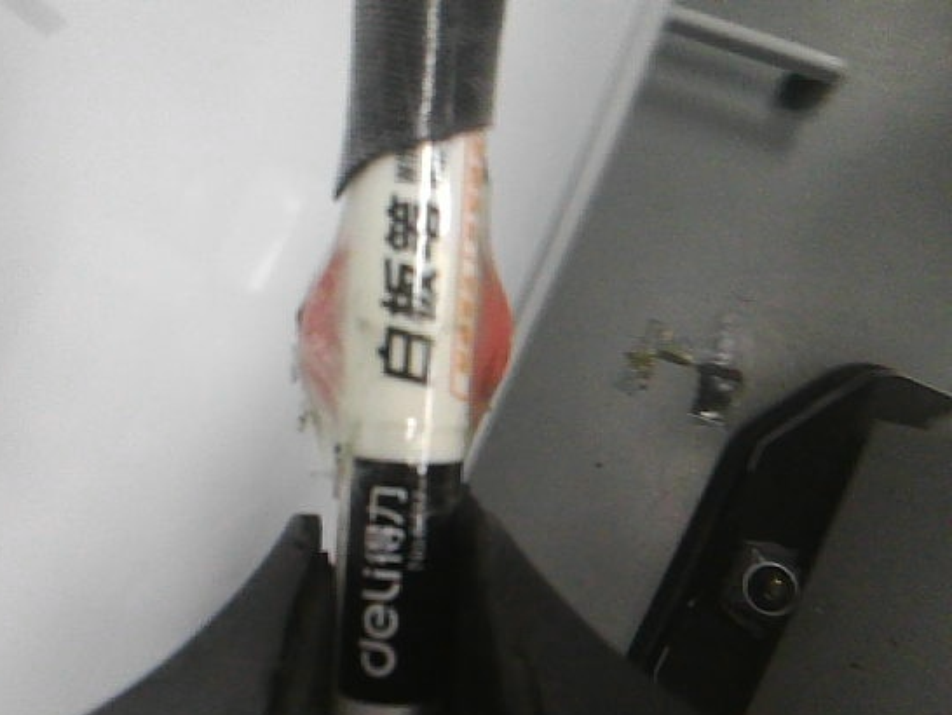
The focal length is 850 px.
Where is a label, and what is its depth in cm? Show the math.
Position in the image: (396, 611)
Endpoints: (388, 703), (406, 465)
Size in the image = √((406 − 388)² + (703 − 465)²) = 239 px
True size ≈ 2.9 cm
Distance = focal length × true size ÷ size in the image = 850 × 2.9 ÷ 239 = 10.3 cm
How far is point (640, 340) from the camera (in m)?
1.064
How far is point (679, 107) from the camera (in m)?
1.094
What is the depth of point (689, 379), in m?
1.048
